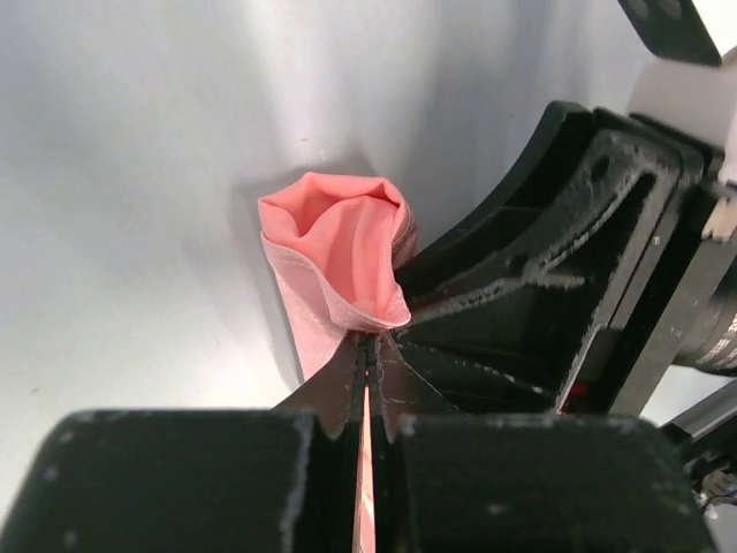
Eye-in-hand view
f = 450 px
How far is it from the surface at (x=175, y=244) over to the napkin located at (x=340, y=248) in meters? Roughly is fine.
Best guess: 0.06 meters.
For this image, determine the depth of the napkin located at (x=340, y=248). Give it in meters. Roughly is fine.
Depth: 0.15 meters.
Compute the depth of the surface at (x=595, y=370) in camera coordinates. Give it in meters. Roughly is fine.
0.15 meters.
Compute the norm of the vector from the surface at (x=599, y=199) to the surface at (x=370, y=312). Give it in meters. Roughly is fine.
Looks like 0.07 meters.
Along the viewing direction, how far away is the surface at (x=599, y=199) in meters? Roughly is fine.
Approximately 0.12 meters.
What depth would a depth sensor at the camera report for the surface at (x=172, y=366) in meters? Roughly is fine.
0.18 meters from the camera.
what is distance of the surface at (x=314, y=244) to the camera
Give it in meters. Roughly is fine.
Close to 0.15 meters.
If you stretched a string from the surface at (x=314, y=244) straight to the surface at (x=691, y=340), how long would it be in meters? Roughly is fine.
0.12 meters or so.
